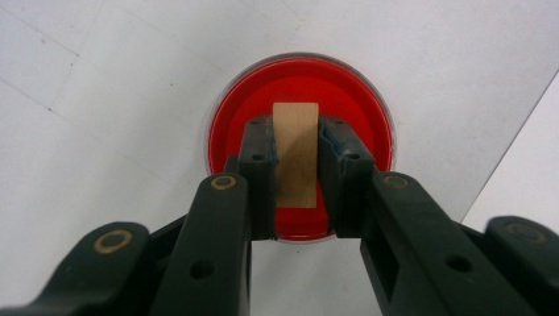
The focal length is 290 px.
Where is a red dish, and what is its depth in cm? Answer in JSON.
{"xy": [301, 77], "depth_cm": 11.8}
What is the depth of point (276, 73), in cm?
11.7
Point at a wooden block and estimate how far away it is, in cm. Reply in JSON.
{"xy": [295, 115], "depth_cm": 10.1}
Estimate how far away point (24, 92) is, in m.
0.139
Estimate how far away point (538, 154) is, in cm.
12.6
